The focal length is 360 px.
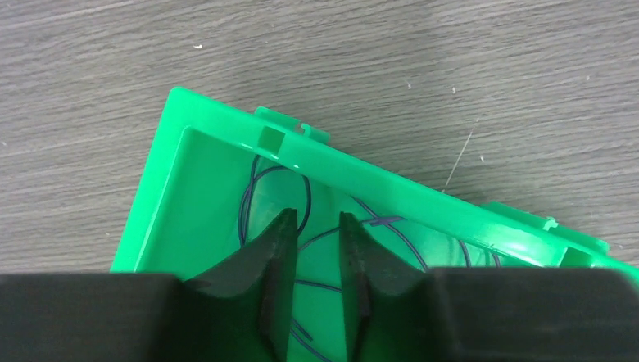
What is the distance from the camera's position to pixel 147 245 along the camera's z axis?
0.372 feet

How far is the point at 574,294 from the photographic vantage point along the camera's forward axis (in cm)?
3.3

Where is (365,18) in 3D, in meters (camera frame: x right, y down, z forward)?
(0.022, -0.078, 0.168)

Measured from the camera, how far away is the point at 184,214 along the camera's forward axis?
0.13m

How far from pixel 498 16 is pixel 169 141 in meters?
0.15

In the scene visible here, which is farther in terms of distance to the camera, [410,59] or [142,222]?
[410,59]

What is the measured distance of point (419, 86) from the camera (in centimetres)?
16.7

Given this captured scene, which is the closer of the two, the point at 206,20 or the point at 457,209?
the point at 457,209

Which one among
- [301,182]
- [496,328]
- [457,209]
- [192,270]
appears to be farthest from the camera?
[301,182]

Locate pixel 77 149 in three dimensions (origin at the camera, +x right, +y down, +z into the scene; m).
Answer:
(-0.138, -0.018, 0.201)

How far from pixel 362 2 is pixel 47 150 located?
195 mm

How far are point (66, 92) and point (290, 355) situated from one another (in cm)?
19.1

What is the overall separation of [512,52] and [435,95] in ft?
0.13

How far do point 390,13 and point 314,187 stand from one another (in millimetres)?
91

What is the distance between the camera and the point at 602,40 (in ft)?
0.50

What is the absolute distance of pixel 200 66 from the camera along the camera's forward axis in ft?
0.60

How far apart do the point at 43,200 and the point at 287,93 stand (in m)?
0.16

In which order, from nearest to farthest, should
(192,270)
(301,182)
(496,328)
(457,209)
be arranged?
(496,328) < (457,209) < (192,270) < (301,182)

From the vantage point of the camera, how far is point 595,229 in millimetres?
160

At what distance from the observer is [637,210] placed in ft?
0.51

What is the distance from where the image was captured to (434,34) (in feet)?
0.54

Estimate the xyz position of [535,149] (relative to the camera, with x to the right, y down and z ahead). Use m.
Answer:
(0.100, -0.015, 0.161)

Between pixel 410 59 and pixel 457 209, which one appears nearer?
pixel 457 209
